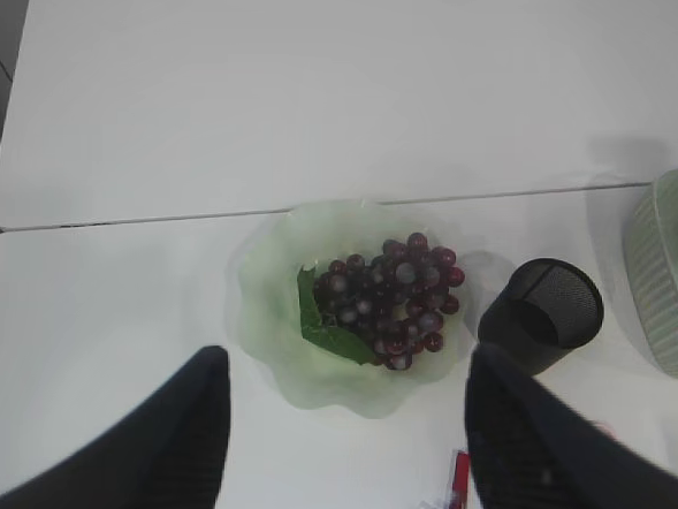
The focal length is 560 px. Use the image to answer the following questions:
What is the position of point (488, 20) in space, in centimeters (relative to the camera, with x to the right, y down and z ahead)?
(20.8, -32.6, 78.1)

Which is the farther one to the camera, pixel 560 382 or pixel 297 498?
pixel 560 382

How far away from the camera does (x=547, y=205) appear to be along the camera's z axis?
2.144 feet

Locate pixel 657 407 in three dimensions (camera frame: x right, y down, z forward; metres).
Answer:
(0.309, 0.147, 0.560)

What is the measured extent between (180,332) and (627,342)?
17.88 inches

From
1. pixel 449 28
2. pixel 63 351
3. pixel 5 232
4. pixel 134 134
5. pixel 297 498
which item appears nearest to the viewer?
pixel 297 498

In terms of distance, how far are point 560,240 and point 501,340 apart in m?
0.173

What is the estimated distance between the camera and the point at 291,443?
0.530m

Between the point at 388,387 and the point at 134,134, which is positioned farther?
the point at 134,134

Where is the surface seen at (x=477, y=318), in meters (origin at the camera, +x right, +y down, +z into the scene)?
(0.143, 0.066, 0.591)

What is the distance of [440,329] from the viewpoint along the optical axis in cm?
52.6

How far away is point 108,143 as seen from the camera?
66.8cm

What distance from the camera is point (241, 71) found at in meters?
0.724

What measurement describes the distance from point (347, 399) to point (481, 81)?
0.459 m

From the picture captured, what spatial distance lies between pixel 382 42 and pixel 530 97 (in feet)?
0.679

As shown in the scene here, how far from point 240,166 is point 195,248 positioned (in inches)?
4.53

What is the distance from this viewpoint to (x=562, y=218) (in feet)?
2.126

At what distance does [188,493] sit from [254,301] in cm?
45.3

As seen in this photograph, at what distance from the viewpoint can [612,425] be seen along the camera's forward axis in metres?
0.550

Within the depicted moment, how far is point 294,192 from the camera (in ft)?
2.126

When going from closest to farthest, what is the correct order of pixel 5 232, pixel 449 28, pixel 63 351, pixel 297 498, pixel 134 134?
pixel 297 498, pixel 63 351, pixel 5 232, pixel 134 134, pixel 449 28

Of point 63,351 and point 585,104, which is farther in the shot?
point 585,104

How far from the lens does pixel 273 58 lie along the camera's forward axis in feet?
2.413
